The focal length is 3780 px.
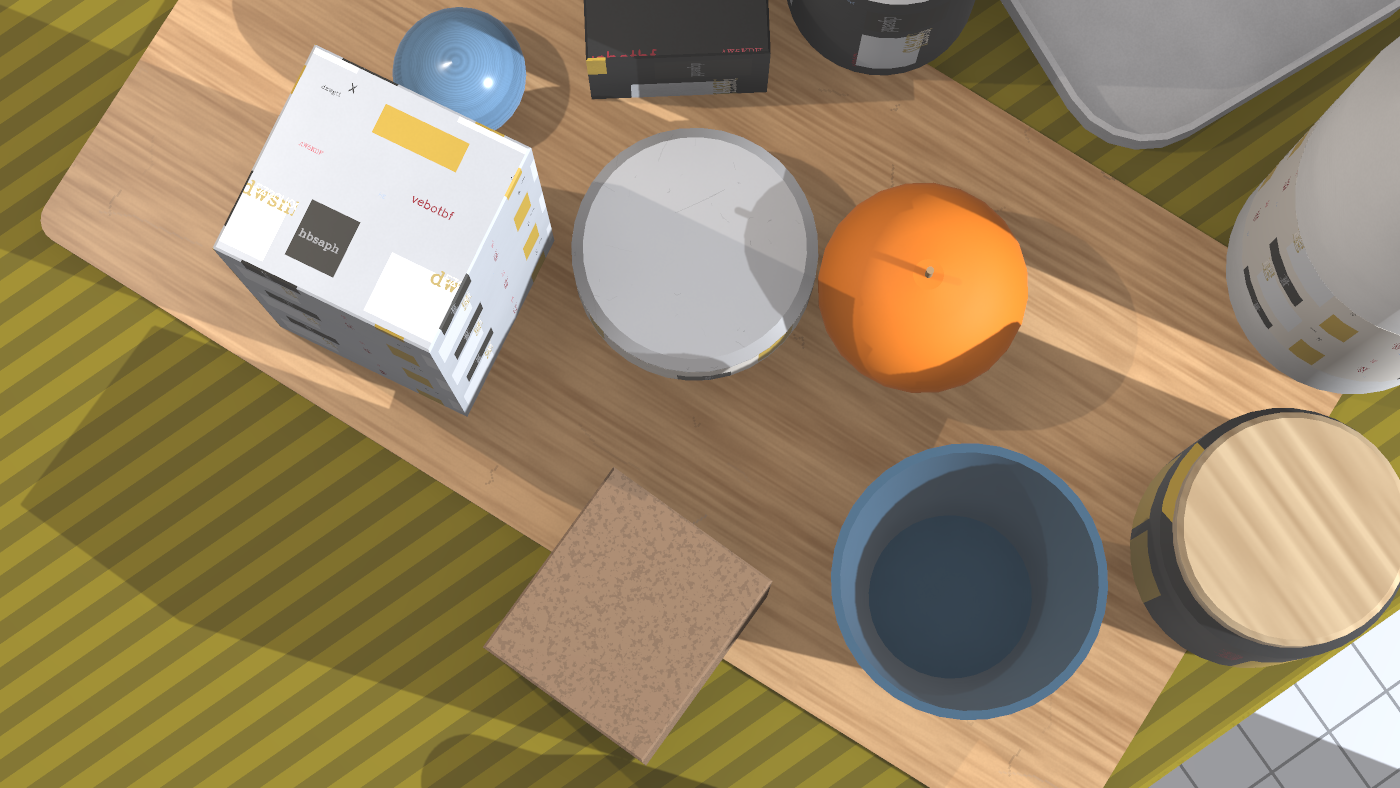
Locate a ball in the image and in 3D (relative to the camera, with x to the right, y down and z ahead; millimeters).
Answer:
(463, 64), at (-81, -113, 1293)

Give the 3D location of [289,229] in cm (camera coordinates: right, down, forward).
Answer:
(-12.4, -5.0, 114.2)

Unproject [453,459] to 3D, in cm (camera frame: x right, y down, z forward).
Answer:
(-8.6, 2.3, 132.5)

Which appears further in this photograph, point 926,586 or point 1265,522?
point 926,586

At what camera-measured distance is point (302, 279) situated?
1.140 metres

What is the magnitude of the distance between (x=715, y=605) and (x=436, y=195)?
6.81 inches

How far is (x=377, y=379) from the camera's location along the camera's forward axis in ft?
4.358

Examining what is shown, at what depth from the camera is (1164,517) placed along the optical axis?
4.040 ft

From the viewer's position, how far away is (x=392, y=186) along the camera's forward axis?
3.750 ft

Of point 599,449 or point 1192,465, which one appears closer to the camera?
point 1192,465

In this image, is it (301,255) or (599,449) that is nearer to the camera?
(301,255)

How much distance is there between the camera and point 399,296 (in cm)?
113.9

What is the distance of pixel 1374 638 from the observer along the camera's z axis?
196.9 cm

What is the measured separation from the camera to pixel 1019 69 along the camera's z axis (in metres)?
1.343

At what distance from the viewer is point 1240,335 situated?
1330 mm

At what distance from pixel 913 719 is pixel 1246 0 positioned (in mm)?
281

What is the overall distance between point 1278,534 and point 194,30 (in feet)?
1.392

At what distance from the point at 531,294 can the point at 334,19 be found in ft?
0.397
